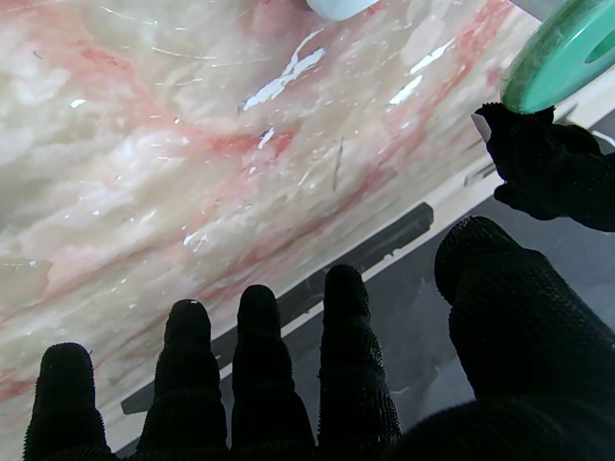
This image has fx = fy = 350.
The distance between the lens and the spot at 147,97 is 147 mm.
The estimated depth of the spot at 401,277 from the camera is 571 mm.
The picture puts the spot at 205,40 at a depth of 145 mm.
